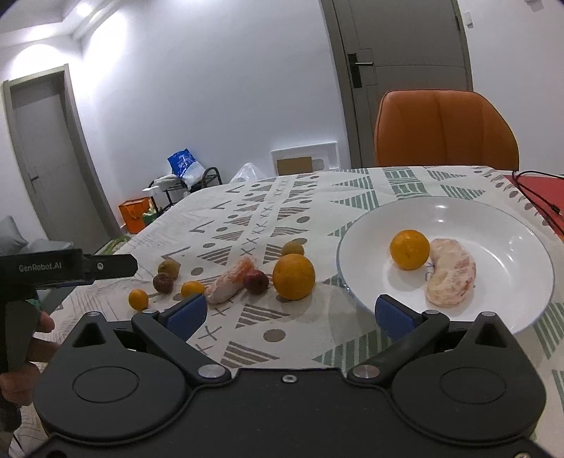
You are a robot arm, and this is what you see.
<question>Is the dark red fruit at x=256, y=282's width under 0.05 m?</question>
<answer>yes</answer>
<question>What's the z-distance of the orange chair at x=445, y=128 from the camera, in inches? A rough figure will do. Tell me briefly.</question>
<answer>The depth of the orange chair at x=445, y=128 is 26 in.</answer>
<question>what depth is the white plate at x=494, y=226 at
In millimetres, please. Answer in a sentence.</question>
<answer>The distance between the lens and the white plate at x=494, y=226 is 222 mm.</answer>
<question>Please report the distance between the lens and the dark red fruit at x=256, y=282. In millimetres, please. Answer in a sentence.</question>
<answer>From where the picture was taken, the dark red fruit at x=256, y=282 is about 256 mm away.</answer>
